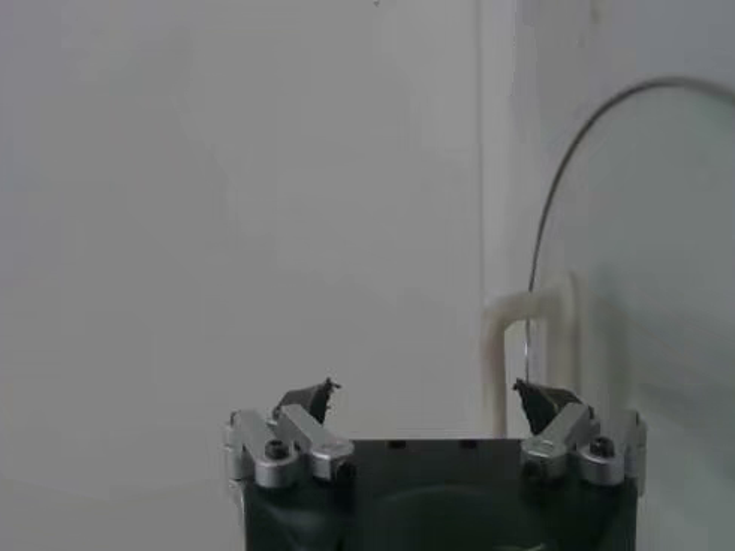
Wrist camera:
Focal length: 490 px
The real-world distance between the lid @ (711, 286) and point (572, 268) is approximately 129 millimetres.
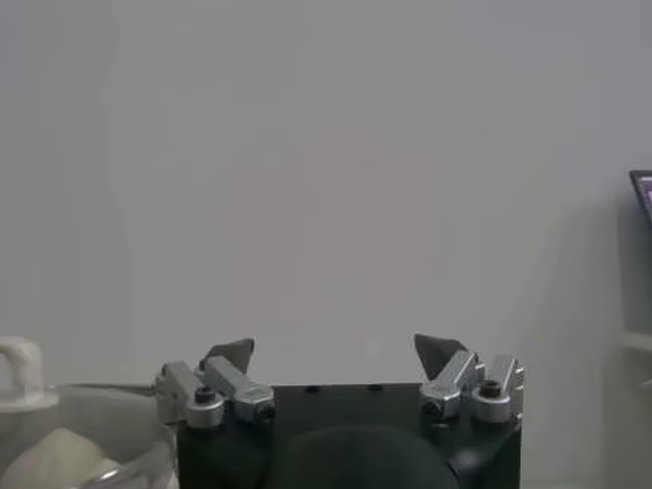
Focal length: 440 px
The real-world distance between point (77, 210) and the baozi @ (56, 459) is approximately 399 millimetres.
